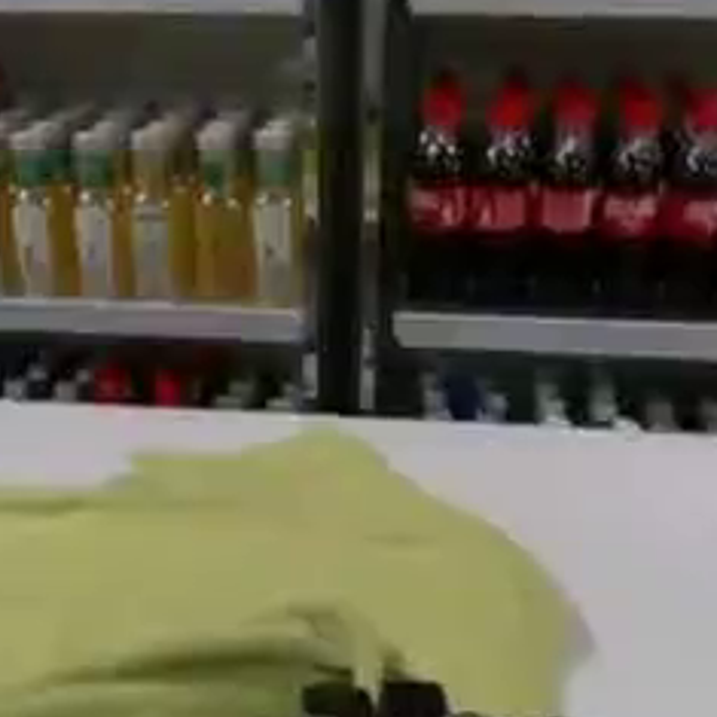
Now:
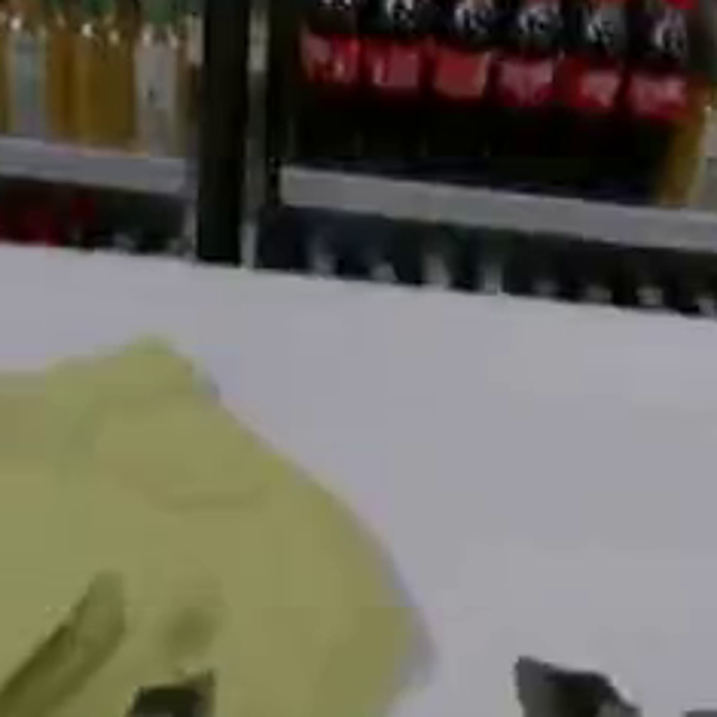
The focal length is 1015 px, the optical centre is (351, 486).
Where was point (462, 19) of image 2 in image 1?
[563, 160]
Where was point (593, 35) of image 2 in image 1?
[693, 165]
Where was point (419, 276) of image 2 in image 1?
[532, 407]
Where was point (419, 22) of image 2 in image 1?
[521, 166]
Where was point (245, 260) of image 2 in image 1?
[363, 402]
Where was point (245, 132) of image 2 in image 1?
[358, 281]
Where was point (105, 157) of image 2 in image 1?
[226, 312]
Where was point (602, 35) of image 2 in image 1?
[702, 164]
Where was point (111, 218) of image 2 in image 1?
[230, 370]
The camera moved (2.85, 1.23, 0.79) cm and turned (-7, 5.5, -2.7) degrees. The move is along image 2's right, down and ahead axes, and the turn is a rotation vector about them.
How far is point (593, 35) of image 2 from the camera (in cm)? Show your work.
Match in image 1: (693, 165)
Lens distortion: small
Corrected for the turn = (693, 165) rotated by (7, -5.5, 2.7) degrees = (618, 49)
Disparity in x = 618 − 593 = 25 px
Pixels from centre = 618 − 351 = 267 px
Depth = (focal length × move right − pixels from centre × move ahead) / disparity = (1015 × 2.85 − 267 × 0.79) / 25 = (2892.75 − 210.93) / 25 = 2681.82 / 25 = 107.3 cm
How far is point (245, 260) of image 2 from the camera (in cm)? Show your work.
Match in image 1: (363, 402)
Lens distortion: small
Corrected for the turn = (363, 402) rotated by (7, -5.5, 2.7) degrees = (272, 273)
Disparity in x = 272 − 245 = 27 px
Pixels from centre = 272 − 351 = -79 px
Depth = (focal length × move right − pixels from centre × move ahead) / disparity = (1015 × 2.85 − (-79) × 0.79) / 27 = (2892.75 − (-62.41)) / 27 = 2955.16 / 27 = 109.5 cm
